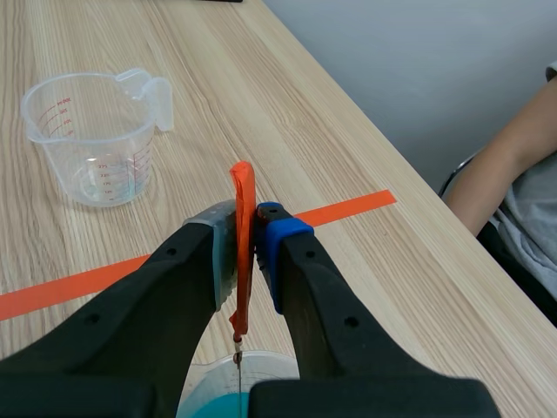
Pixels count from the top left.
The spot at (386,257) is 0 millimeters above the table.
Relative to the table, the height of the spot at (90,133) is 31 millimeters.
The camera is 271 millimeters above the table.
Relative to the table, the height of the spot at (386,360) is 216 millimeters.
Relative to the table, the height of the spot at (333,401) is 227 millimeters.
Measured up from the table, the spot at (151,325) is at 195 millimeters.
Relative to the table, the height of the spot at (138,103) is 70 millimeters.
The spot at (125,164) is 61 millimeters above the table.
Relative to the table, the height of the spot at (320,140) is 0 millimeters.
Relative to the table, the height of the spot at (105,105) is 60 millimeters.
